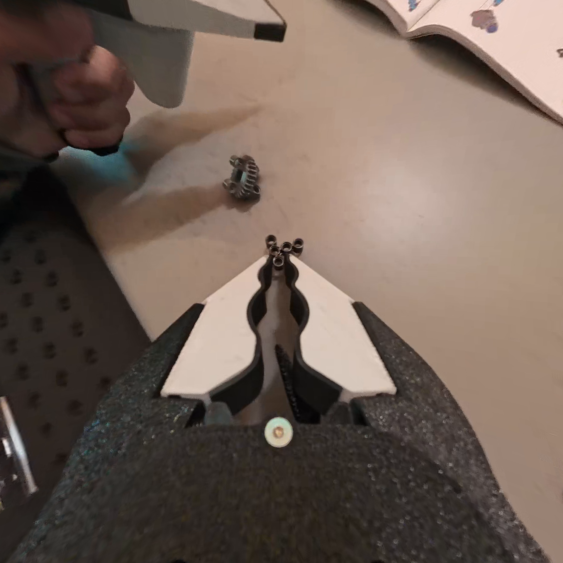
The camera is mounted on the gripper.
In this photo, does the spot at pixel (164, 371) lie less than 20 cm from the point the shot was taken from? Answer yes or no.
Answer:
yes
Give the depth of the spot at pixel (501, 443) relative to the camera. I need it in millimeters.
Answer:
~126 mm
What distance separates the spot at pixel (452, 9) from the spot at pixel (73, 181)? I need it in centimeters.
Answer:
~31.2 cm
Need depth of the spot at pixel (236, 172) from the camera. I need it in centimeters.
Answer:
~16.5 cm
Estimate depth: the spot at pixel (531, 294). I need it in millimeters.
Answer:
~135 mm
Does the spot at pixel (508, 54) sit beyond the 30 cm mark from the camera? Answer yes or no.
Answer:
no
